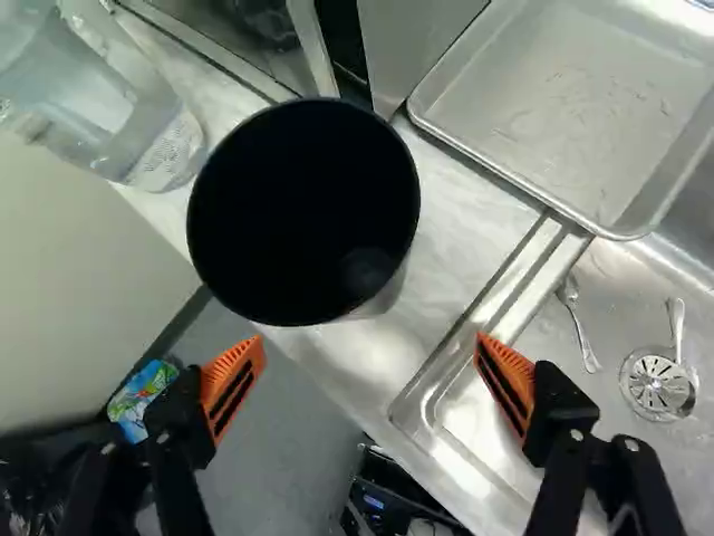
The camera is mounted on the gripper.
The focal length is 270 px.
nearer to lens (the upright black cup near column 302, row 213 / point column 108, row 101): the upright black cup near column 302, row 213
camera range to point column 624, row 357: 15.8 inches
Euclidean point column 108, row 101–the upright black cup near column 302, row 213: 7.7 inches
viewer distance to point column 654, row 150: 9.3 inches
